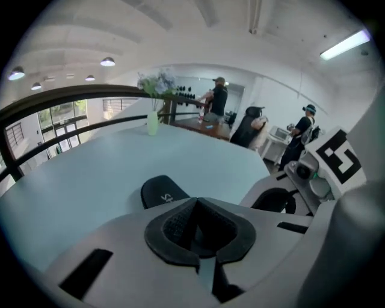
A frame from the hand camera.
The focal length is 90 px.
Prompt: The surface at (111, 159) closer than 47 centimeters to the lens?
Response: Yes.

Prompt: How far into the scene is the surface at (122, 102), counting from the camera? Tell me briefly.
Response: About 344.2 centimeters from the camera.

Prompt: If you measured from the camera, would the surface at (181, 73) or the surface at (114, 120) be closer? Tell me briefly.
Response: Closer: the surface at (114, 120)

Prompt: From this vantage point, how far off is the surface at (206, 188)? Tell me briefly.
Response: Roughly 22.1 centimeters from the viewpoint.

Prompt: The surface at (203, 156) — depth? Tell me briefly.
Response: Somewhere near 35.9 centimeters.

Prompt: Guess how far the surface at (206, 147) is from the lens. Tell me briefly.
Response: Depth: 43.3 centimeters.

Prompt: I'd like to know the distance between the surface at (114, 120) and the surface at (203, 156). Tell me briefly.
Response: 61.0 centimeters or so.

